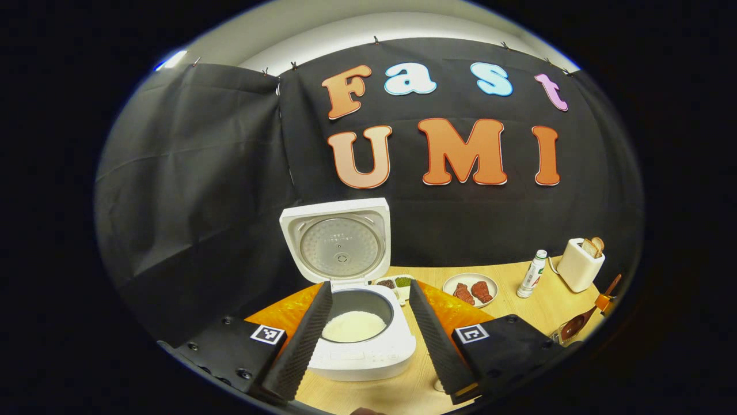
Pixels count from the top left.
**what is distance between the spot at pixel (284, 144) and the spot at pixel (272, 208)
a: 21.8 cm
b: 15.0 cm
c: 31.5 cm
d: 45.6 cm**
d

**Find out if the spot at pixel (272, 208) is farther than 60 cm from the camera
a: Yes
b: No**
a

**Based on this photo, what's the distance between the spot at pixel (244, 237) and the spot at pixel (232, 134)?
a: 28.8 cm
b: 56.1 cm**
b

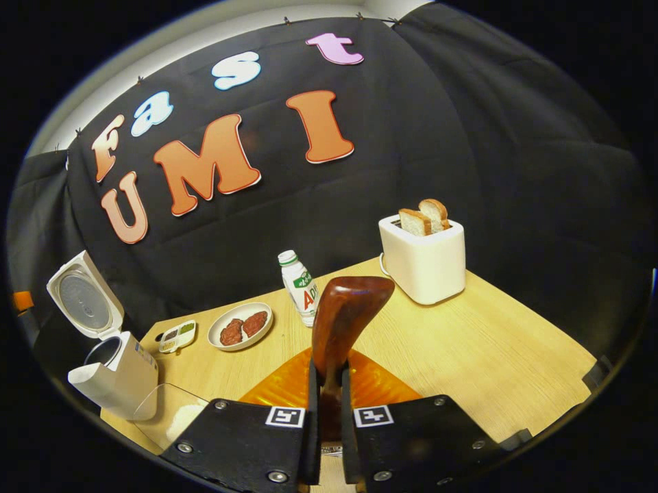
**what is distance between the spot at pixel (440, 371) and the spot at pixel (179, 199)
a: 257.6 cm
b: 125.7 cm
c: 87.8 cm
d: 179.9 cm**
c

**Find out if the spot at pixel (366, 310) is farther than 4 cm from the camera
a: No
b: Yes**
b

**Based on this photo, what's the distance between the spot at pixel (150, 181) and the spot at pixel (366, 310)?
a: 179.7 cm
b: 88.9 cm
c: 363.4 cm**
b

